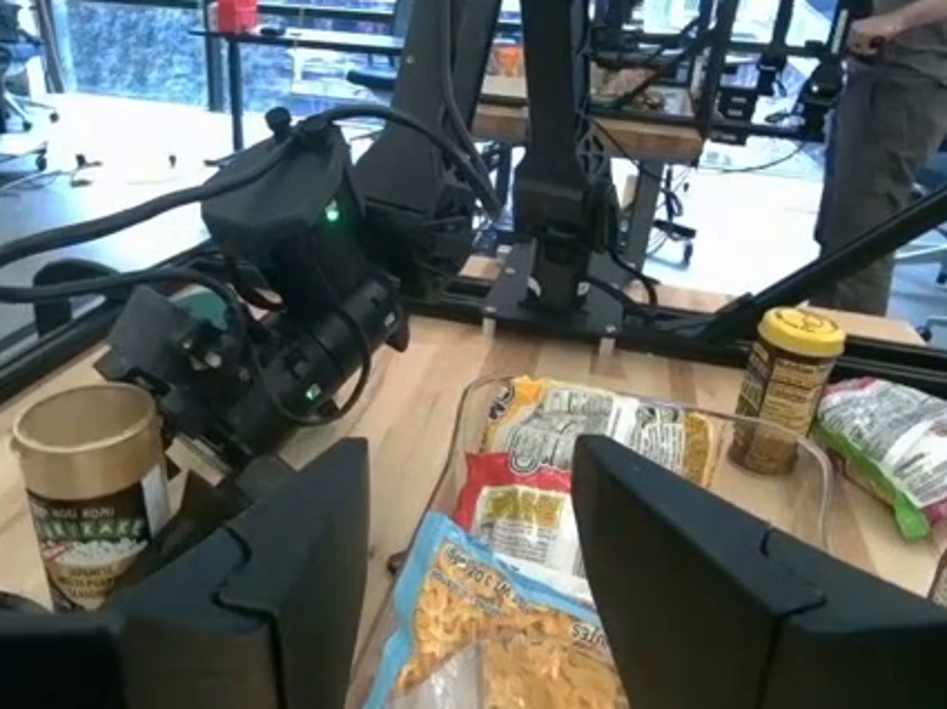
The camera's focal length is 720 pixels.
what depth is the cup @ 72,482 at
[millimeters] No need to be exact. Digits only.
287
Estimate the physical length of the cup @ 72,482 from the picture. [millimeters] No need to be exact. Digits only.
83
Tell me the distance from the camera to the yellow-lidded jar @ 801,342. [millimeters] No need to be exact. Digits only.
450
